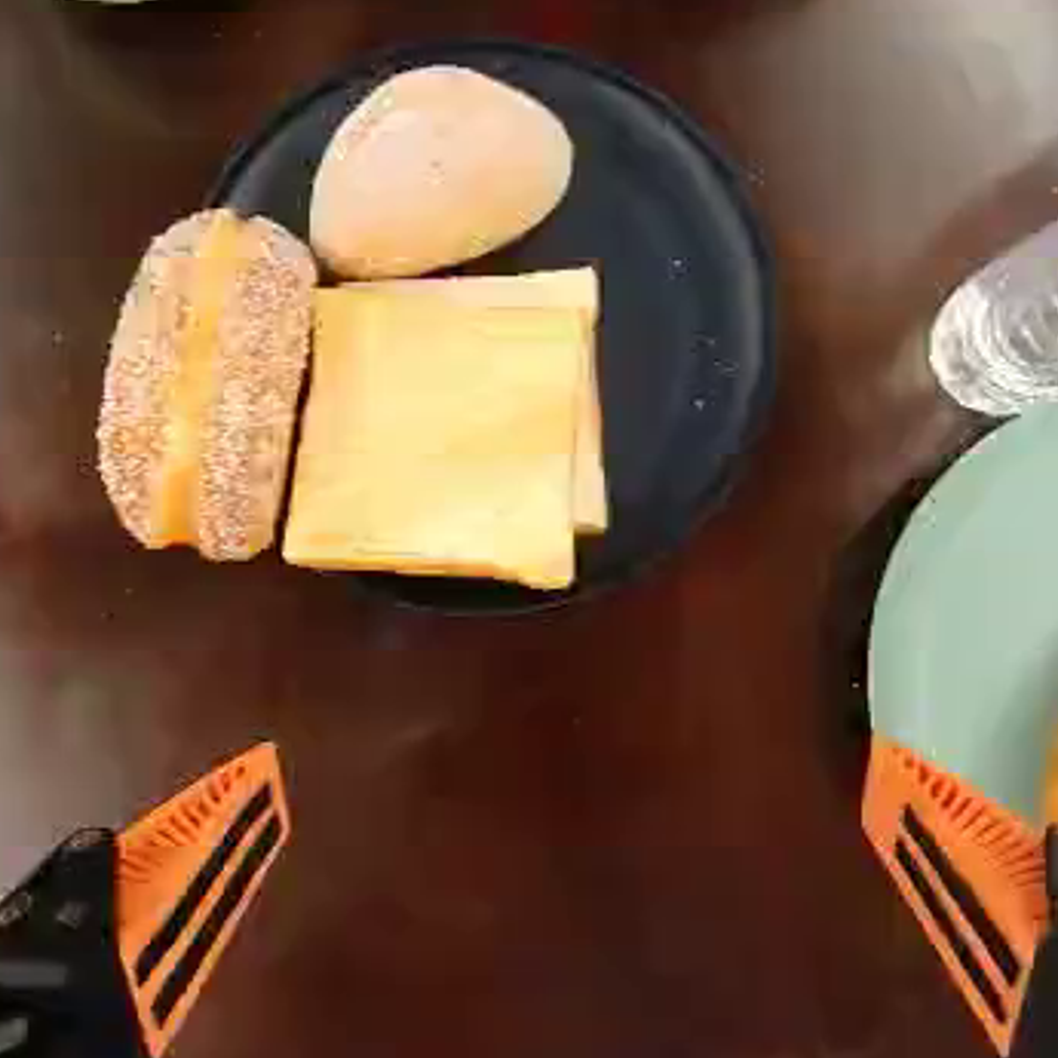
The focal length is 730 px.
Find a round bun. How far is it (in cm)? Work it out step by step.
Location: (443, 167)
Endpoints: (312, 208), (562, 124)
Apparent size = sqrt((562 - 312)^2 + (208 - 124)^2) = 264 px
Real size ≈ 10.7 cm
Depth = focal length * real size / apparent size = 730 * 10.7 / 264 = 29.6 cm
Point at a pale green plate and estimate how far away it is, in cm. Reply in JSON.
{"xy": [958, 614], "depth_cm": 31.1}
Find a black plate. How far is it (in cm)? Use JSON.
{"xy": [694, 403], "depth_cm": 32.1}
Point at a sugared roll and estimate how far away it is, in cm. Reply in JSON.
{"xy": [210, 381], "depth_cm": 25.0}
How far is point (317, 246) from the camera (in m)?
0.296
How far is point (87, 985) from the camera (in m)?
0.103
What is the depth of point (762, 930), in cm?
30.5
